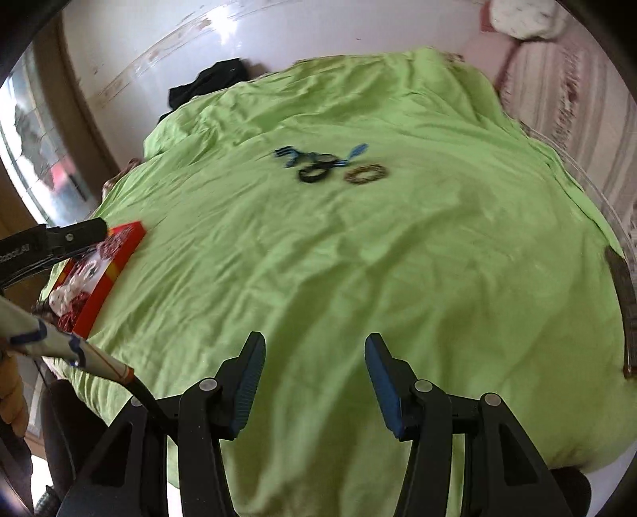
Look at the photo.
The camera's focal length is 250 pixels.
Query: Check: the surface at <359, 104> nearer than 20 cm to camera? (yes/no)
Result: No
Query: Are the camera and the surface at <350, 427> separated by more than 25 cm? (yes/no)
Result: No
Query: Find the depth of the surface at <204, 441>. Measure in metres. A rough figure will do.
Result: Depth: 0.05 m.
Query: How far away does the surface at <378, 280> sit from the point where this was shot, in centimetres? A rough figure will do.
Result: The camera is 22 cm from the surface at <378, 280>.
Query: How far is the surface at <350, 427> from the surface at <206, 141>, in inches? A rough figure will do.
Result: Looks like 29 in.
